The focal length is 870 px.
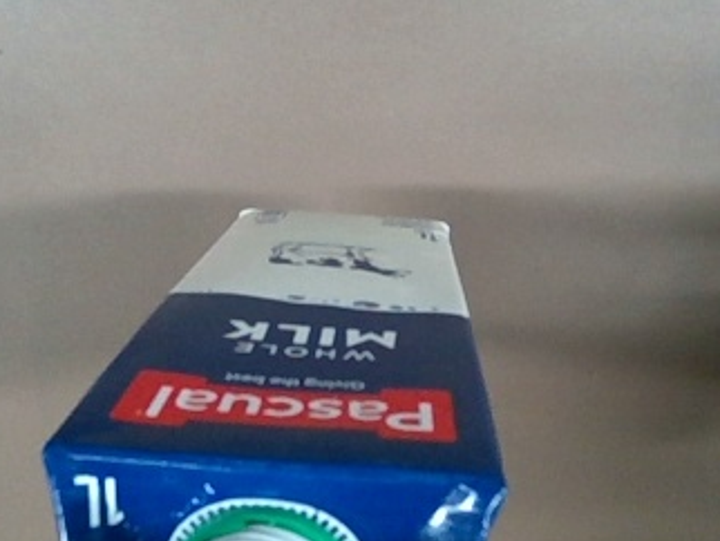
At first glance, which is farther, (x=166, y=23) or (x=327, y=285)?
(x=166, y=23)

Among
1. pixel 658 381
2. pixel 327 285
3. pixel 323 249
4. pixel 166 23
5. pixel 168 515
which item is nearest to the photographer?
pixel 168 515

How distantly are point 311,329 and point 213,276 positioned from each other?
0.141 feet

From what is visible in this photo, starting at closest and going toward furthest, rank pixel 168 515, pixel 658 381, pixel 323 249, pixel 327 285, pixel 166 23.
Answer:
pixel 168 515, pixel 327 285, pixel 323 249, pixel 166 23, pixel 658 381

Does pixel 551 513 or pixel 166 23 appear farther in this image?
pixel 551 513

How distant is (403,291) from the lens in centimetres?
22.6

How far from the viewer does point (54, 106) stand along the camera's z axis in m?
0.41

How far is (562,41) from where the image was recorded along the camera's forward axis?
409 mm

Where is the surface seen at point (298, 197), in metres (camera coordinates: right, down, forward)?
(-0.031, -0.036, 0.430)

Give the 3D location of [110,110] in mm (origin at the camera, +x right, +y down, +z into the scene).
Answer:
(-120, -77, 415)

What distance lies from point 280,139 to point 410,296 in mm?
215

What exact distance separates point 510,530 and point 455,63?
10.18 inches

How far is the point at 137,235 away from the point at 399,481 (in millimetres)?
328

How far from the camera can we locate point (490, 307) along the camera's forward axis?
0.45 m

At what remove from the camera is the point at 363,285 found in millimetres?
230

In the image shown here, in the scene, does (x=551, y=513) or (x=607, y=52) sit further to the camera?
(x=551, y=513)

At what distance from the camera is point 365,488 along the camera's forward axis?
0.433ft

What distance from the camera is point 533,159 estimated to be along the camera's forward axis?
1.396 feet

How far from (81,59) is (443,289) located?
25.7 cm

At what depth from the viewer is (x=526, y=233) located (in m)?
0.44

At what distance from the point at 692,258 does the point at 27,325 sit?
1.124 ft

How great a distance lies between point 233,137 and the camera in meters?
0.42

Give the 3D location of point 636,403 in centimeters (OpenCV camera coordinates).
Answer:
(14.7, 7.1, 46.5)
